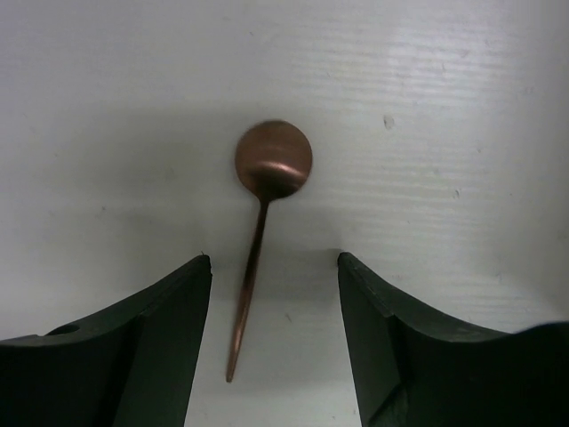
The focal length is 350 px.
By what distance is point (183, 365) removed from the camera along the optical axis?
0.356 ft

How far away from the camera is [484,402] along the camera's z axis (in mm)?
44

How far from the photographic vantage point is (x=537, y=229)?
0.143 meters

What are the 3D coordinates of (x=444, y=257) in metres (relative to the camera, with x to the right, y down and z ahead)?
(0.067, 0.018, 0.148)

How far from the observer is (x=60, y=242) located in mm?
153

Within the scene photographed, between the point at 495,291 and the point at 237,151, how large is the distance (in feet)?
0.409

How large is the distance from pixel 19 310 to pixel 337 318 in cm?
14.9

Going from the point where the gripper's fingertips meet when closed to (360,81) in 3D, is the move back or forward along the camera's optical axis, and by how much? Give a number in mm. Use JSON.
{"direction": "back", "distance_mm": 18}

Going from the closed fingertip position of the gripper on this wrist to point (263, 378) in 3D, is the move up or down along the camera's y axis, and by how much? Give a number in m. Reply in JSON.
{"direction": "down", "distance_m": 0.059}

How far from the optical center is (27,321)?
165mm

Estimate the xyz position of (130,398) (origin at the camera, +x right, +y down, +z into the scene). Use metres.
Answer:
(-0.033, 0.038, 0.073)

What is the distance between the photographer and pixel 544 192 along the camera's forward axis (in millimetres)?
139

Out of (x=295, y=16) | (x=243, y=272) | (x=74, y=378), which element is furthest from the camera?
(x=243, y=272)

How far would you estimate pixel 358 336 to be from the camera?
4.08 inches

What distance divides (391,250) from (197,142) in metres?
0.091

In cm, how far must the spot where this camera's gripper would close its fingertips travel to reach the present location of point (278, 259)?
0.3

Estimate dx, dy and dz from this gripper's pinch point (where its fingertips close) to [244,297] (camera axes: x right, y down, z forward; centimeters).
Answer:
(-1.3, 1.7, 0.5)

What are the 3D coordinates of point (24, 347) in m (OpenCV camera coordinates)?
(-0.034, 0.017, 0.044)

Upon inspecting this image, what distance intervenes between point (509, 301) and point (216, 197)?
134mm

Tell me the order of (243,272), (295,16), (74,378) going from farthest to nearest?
1. (243,272)
2. (295,16)
3. (74,378)

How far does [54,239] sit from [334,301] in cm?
12.6

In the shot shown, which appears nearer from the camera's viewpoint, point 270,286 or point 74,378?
point 74,378

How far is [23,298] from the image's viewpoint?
6.36 inches

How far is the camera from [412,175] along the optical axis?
13.9 cm

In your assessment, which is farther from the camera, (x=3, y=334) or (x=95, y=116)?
(x=3, y=334)
